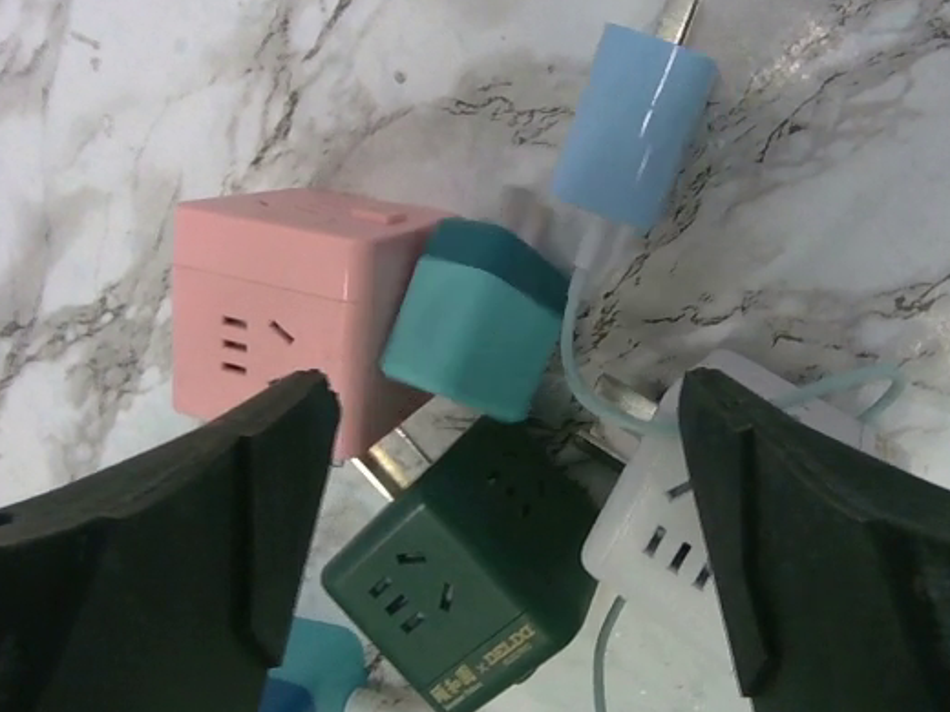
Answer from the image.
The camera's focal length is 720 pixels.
How wide does the plug at <464, 581> measure in inches?
Answer:
2.8
What is the direct line distance between the white adapter at <643, 546> and the plug at <464, 581> in inches?
Answer:
1.9
Work out how far the white adapter is from the camera's viewpoint. In inches, please.
Answer:
6.5
